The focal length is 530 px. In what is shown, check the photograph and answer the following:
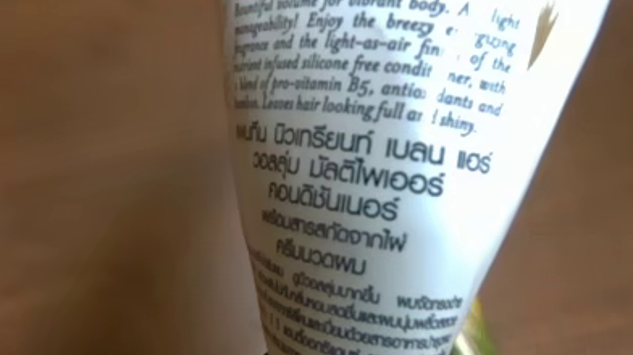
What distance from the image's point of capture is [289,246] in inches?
2.65

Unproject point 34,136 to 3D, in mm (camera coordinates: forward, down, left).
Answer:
(428, -33, 228)

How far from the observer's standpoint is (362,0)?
0.204ft

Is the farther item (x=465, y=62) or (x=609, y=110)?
(x=609, y=110)

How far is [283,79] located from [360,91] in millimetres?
11

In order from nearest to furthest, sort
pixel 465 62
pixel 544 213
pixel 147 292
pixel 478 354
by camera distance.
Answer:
pixel 465 62, pixel 478 354, pixel 147 292, pixel 544 213

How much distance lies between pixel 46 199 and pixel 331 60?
0.417 metres

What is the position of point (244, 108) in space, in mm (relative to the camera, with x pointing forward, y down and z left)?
(72, -9, 10)

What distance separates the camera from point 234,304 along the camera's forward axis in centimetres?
42.0

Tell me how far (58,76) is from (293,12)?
43.5cm

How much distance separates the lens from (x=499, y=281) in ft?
1.486

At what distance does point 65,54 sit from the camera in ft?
1.463

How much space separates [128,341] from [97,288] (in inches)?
1.89

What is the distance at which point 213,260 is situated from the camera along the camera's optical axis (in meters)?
0.426

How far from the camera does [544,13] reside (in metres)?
0.062

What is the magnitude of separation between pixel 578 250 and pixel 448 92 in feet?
1.547

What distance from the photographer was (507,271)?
45.6cm

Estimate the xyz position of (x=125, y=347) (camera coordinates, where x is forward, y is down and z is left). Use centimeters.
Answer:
(40.3, 13.2, 14.7)

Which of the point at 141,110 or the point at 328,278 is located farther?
the point at 141,110

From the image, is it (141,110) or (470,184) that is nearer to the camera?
(470,184)

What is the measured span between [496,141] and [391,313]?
2.5 centimetres

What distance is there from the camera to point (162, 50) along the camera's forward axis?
0.458m

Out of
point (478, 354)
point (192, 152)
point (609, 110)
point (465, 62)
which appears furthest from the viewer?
point (609, 110)
